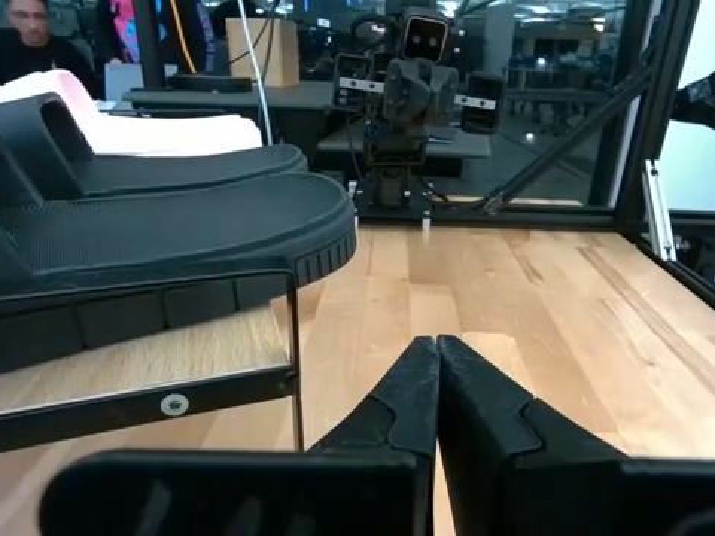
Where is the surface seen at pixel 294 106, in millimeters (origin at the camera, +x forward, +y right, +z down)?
(1019, -130, -337)

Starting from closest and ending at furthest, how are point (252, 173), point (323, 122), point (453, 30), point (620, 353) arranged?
point (252, 173) → point (620, 353) → point (453, 30) → point (323, 122)

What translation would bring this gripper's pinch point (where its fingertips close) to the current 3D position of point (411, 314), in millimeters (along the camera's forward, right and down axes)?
(376, 38, 27)

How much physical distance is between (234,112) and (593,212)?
73.7 centimetres

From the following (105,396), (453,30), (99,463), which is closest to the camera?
(99,463)

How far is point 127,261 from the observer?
0.146 meters

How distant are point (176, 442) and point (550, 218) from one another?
2.000 ft

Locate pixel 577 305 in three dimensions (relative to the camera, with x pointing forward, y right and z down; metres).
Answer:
(0.499, 0.235, 0.041)

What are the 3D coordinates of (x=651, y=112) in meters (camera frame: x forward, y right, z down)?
(0.642, 0.410, -0.217)

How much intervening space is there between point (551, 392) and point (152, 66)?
1.095 m

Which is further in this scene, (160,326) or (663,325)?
(663,325)

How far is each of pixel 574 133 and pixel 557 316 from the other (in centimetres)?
31.8

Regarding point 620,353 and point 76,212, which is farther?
point 620,353

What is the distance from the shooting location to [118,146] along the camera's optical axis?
33.2 cm

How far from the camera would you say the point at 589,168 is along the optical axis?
0.737 metres

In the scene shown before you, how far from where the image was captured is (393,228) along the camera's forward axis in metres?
0.726

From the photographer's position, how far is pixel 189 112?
1.063 metres

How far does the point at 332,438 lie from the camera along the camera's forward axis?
6.2 cm

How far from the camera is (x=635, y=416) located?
33.8 cm

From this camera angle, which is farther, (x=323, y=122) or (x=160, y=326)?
(x=323, y=122)

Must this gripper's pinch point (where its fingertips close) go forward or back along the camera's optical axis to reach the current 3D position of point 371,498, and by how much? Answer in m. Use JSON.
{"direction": "back", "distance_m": 0.073}

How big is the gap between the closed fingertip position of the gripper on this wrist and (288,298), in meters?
0.079

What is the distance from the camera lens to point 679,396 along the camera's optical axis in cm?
35.8

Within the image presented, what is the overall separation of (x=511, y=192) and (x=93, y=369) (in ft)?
2.164

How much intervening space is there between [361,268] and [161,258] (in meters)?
0.443

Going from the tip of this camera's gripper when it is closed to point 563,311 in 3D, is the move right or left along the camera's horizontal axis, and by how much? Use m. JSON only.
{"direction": "right", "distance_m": 0.196}

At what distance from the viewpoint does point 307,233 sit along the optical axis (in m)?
0.174
